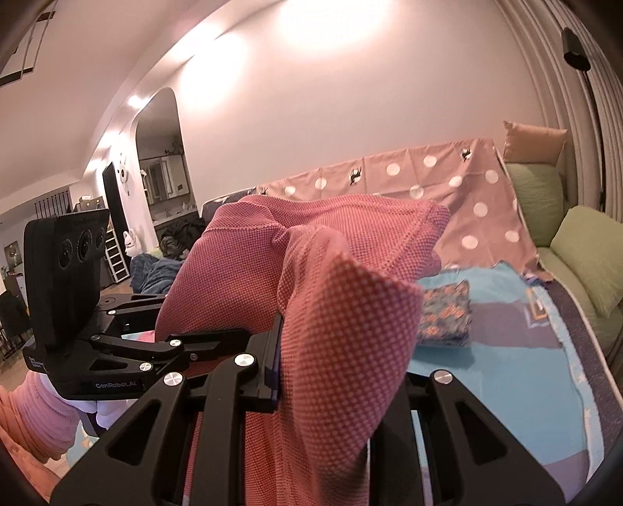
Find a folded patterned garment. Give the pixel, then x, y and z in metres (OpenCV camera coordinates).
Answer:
(444,315), at (0.240, 0.111, 0.367)

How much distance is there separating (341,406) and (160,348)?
0.11m

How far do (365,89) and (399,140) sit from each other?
36.7cm

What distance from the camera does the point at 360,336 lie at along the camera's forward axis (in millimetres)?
62

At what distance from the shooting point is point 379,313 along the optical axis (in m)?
0.06

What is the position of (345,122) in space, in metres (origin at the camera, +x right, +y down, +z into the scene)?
(0.212, -0.748, 1.218)

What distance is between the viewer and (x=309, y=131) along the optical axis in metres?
1.32

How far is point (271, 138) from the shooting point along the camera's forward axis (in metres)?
1.45

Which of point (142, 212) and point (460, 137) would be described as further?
point (142, 212)

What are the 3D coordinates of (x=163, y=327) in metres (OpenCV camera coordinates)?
(-0.104, 0.054, 0.144)

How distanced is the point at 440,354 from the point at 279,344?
365mm

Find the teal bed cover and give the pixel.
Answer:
(506, 369)

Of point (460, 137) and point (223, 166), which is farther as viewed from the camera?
point (223, 166)

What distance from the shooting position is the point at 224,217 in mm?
188

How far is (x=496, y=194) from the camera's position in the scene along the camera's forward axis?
80.1 centimetres

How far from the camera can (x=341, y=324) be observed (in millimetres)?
64

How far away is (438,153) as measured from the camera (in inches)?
39.13

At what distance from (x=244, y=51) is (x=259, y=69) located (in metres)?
0.26

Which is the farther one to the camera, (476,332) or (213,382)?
(476,332)
